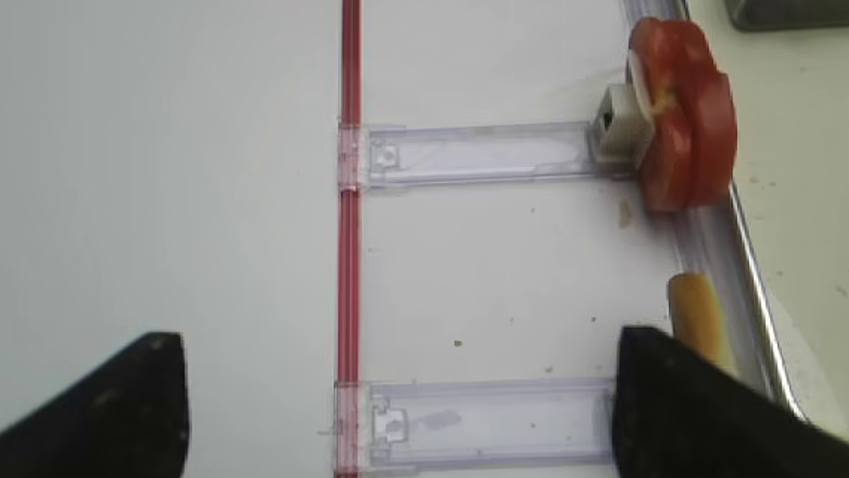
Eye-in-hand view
Input: In 3D, how far are the fingertips from the tomato slices near <685, 134>? Reply in plain English.
Output: It measures 9.4 inches.
